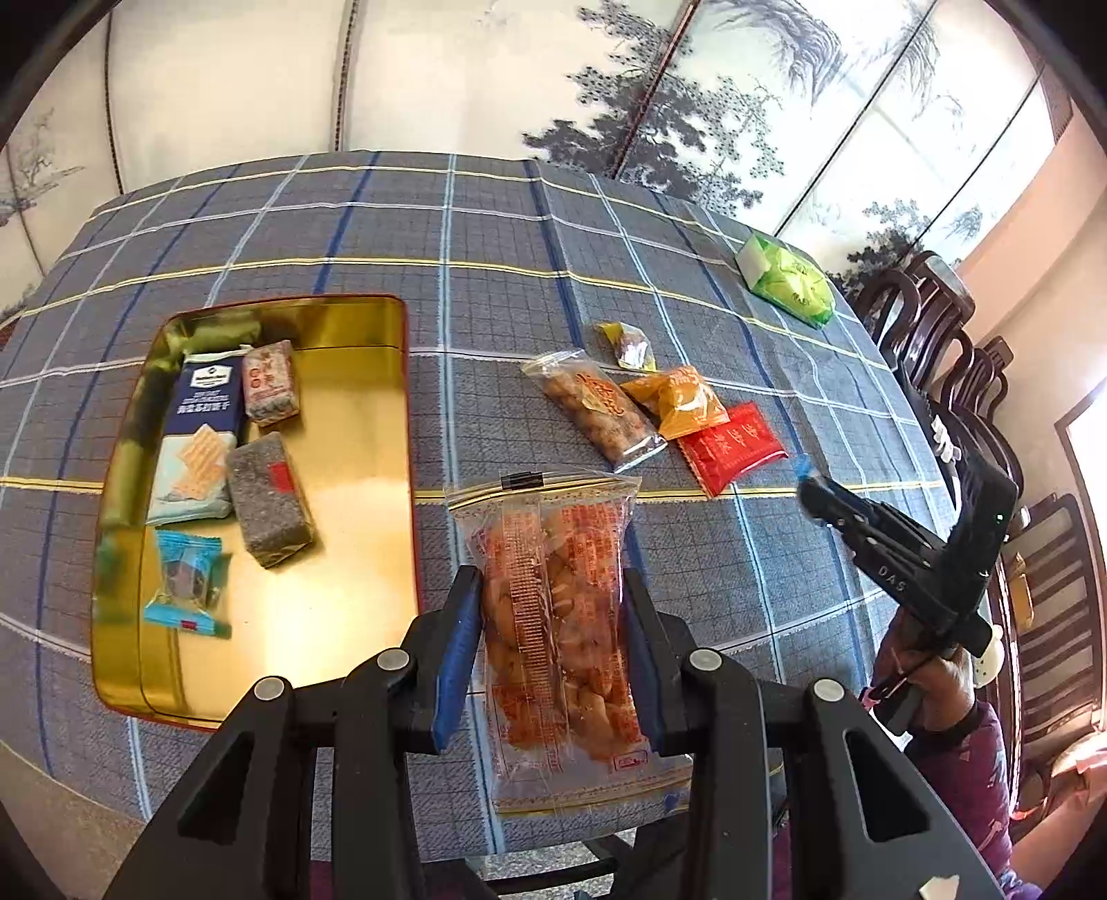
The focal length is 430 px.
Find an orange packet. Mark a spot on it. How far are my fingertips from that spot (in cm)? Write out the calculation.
Where the fingertips would meet: at (549, 582), depth ~ 13.1 cm
Orange packet: at (678, 395), depth ~ 28.3 cm
Forward = object depth - fingertip depth = 28.3 - 13.1 = 15.2 cm
Right of the fingertips ~ 8.9 cm
Down from the fingertips ~ -8.7 cm
Straight-line distance = sqrt(forward**2 + right**2 + down**2) = sqrt(15.2**2 + 8.9**2 + (-8.7)**2) = 19.6 cm
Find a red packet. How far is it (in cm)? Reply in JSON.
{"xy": [724, 451], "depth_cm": 30.5}
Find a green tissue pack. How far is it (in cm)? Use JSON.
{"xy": [774, 273], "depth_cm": 44.3}
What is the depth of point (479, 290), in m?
0.329
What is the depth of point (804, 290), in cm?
45.7
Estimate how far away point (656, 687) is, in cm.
7.2
